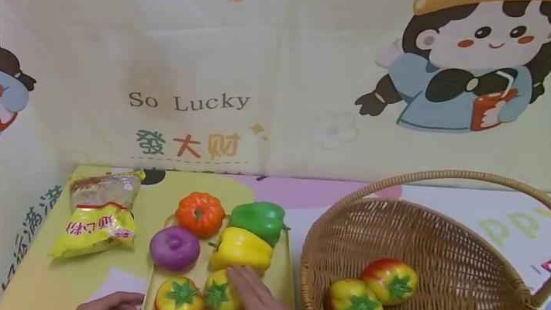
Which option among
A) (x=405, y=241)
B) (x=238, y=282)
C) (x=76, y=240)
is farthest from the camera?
(x=405, y=241)

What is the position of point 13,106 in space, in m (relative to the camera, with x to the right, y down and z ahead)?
(-0.452, -0.095, 0.555)

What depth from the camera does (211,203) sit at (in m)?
0.592

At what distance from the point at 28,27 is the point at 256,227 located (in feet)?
1.619

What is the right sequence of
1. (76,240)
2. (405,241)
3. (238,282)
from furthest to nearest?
(405,241) > (76,240) > (238,282)

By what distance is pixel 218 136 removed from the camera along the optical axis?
0.666 m

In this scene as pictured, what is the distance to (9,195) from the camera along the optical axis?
581 millimetres

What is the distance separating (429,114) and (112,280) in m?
0.585

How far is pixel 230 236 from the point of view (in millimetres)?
547

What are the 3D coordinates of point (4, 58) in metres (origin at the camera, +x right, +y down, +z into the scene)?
(-0.432, -0.173, 0.509)

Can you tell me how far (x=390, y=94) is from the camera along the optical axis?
0.625m

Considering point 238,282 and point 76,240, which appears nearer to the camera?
point 238,282

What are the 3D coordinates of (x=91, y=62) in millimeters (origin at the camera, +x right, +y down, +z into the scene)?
(-297, -168, 541)

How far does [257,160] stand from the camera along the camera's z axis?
28.18 inches

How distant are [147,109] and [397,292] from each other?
498 millimetres

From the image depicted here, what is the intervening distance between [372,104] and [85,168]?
56.6cm

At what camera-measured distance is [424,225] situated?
0.576m

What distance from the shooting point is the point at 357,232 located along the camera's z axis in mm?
589

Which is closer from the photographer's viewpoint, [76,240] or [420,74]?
[76,240]

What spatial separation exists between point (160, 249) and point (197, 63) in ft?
1.077

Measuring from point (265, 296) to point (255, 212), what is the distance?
16.5 centimetres

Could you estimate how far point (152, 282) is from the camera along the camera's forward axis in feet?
1.708

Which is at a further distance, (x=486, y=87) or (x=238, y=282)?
(x=486, y=87)
